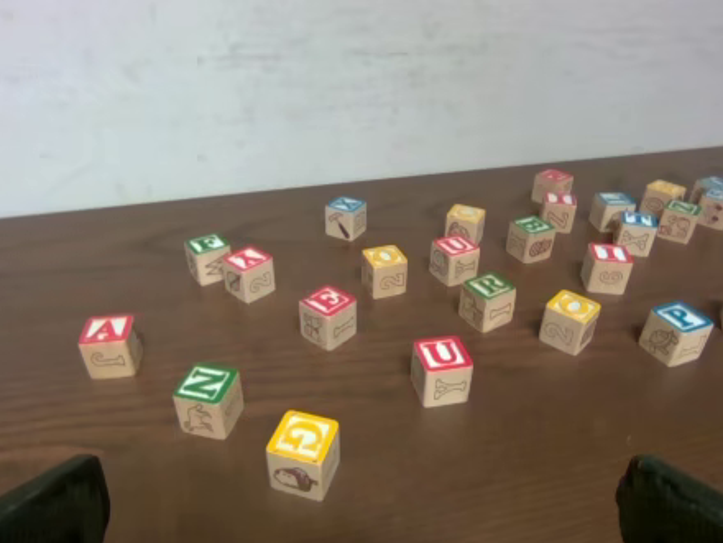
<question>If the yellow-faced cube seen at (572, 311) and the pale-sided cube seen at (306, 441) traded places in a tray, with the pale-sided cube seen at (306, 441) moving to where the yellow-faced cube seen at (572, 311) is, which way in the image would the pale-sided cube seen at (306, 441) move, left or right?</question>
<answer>right</answer>
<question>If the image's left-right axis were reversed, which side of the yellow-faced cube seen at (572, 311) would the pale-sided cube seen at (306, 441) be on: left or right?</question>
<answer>right</answer>
